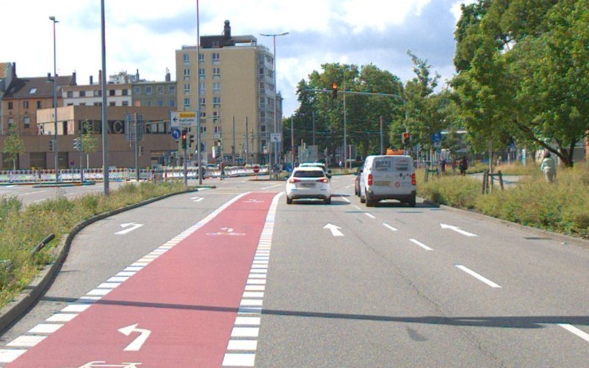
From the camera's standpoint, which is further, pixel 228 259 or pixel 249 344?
pixel 228 259

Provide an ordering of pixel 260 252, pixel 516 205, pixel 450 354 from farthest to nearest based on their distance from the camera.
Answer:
1. pixel 516 205
2. pixel 260 252
3. pixel 450 354

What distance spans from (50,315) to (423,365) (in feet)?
13.5

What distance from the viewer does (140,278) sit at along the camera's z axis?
13761mm

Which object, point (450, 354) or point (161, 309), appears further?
point (161, 309)

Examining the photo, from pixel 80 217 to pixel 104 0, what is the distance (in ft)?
45.4

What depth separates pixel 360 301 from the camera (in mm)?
11660

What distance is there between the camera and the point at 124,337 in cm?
901

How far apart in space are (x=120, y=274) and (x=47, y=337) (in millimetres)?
5361

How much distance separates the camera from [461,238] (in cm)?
2181

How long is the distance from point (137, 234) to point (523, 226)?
9.31m

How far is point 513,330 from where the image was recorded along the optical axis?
9.60m

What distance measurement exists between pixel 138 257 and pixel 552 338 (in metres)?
9.14

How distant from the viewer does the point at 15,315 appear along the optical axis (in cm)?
1001

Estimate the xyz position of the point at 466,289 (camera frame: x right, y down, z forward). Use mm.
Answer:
(2120, 1235, 12828)

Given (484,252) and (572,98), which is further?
(572,98)

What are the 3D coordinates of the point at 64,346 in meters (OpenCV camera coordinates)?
(-1.94, 1.30, 8.54)

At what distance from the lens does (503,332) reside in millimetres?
9559

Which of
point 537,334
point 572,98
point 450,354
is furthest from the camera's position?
point 572,98

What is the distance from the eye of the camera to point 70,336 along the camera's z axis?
9062 mm

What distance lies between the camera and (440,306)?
11.2 meters

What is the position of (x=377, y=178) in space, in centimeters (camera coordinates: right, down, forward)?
(311, -20, 3851)

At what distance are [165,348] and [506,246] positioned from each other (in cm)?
1232
